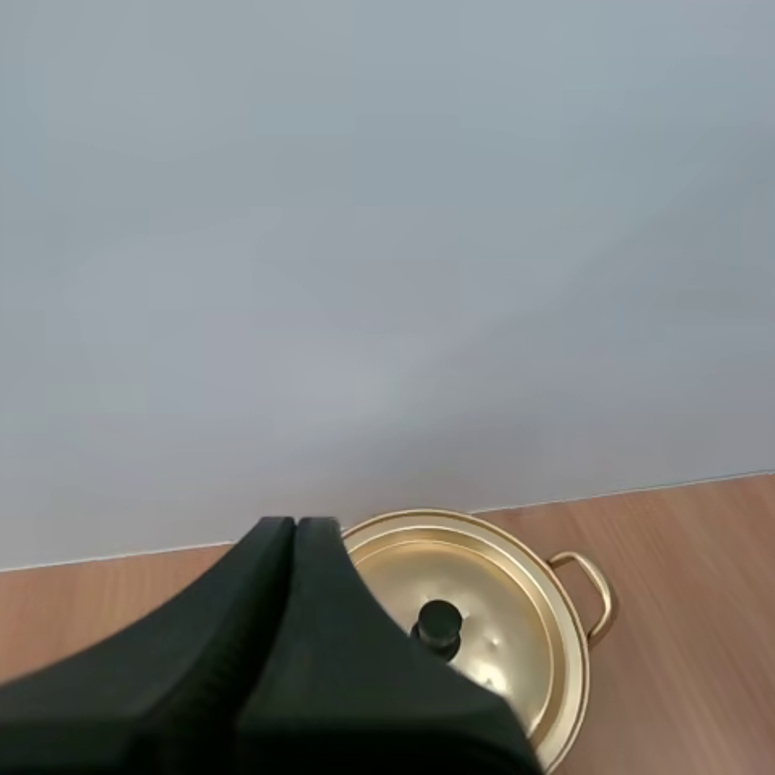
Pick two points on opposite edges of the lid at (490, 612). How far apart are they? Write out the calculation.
Physical size: about 15.4 cm
Edges: (390, 513), (584, 705)
Apparent size = sqrt((584 - 390)^2 + (705 - 513)^2) = 273 px
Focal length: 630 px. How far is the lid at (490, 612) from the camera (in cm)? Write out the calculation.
Distance from the camera = focal length * physical size / apparent size = 630 * 15.4 / 273 = 35.5 cm
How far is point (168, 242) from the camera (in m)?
0.29
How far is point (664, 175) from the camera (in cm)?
30.9
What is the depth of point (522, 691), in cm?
33.8
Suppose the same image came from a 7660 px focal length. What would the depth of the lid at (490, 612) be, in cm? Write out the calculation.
Distance from the camera = focal length * physical size / apparent size = 7660 * 15.4 / 273 = 432.1 cm
